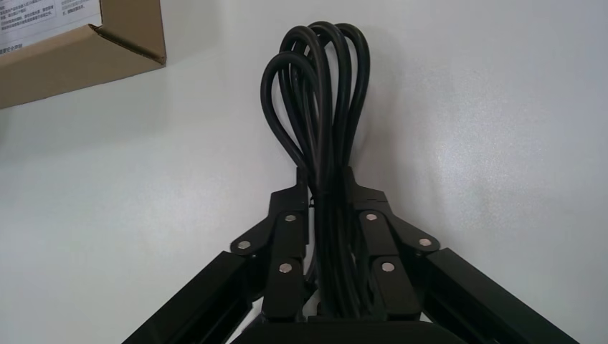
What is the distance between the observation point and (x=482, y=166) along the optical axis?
0.602 ft

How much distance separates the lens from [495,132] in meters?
0.182

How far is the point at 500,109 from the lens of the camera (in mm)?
181

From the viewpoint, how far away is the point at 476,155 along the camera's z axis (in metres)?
0.184

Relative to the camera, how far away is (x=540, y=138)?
178 mm
